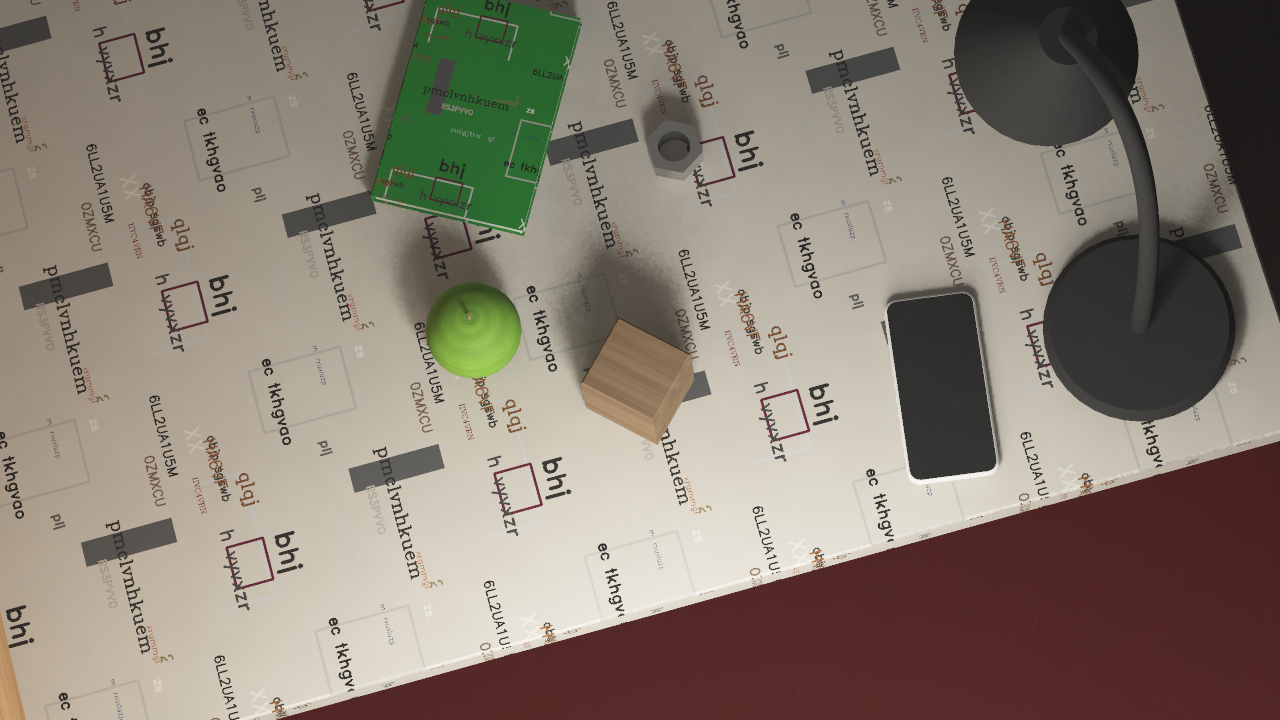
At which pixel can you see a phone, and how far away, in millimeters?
(941, 387), 3178 millimeters

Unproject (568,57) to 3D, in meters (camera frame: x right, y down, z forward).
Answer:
(-0.055, -0.231, 3.253)

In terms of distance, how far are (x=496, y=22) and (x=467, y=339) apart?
27.0 centimetres

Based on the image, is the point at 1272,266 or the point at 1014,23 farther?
the point at 1272,266

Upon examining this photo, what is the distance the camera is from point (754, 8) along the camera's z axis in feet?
10.733

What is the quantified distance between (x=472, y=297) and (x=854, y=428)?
0.301 metres

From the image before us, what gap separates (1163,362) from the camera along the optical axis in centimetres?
316.4

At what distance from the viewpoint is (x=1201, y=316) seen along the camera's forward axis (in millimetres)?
3172

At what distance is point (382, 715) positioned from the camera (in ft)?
12.738

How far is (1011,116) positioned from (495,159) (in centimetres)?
45.9

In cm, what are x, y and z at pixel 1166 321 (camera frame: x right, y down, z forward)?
(39.2, -2.9, 317.3)

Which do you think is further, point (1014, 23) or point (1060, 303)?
point (1060, 303)

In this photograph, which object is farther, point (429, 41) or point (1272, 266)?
point (1272, 266)

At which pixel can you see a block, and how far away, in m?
[637,380], 3.122 m

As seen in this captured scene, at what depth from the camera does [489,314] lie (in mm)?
3151

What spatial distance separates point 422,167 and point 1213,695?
102.3 cm

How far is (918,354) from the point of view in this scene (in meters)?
3.185

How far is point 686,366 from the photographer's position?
123.37 inches

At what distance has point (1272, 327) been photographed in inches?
125.44
